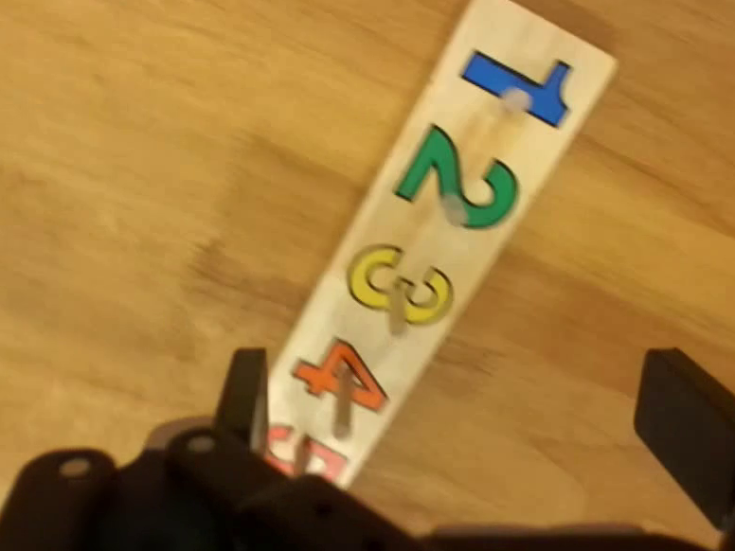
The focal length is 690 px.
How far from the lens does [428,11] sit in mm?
242

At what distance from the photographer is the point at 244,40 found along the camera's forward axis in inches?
9.60

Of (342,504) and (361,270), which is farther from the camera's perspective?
(361,270)

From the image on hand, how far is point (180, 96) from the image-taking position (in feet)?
0.822

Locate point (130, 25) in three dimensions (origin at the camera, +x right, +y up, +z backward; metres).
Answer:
(-0.083, 0.087, -0.242)

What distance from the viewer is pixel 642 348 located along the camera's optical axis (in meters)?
0.292

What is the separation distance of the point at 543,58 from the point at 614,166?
0.050 metres

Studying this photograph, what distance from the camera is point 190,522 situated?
0.357 ft

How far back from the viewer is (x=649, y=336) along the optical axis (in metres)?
0.289

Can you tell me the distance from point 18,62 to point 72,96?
0.021 meters

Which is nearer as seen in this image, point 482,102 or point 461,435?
point 482,102

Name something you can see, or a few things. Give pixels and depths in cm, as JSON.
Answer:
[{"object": "stand", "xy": [379, 228], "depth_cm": 26.7}]

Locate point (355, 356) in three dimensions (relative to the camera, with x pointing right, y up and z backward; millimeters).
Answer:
(-5, -34, -288)

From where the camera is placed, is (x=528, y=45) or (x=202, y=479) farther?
(x=528, y=45)

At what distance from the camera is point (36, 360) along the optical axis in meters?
0.291

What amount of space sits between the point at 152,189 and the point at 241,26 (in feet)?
0.227

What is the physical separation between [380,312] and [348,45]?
102 mm

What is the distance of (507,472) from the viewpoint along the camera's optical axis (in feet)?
1.032
